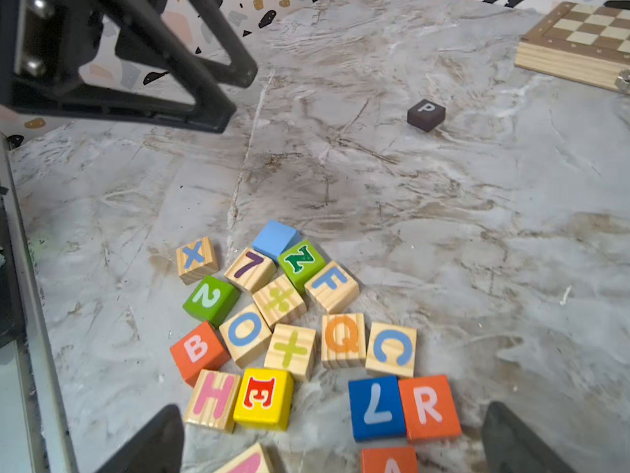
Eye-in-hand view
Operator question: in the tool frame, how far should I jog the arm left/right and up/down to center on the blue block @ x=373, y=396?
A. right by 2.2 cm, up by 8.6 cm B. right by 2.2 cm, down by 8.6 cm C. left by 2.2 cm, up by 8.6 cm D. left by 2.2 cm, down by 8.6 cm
B
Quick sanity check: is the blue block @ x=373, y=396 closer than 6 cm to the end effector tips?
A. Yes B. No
B
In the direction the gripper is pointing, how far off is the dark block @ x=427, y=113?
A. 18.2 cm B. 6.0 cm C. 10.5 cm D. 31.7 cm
D
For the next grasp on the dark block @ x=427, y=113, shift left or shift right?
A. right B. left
A
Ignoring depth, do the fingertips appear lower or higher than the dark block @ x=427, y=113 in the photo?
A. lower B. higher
A
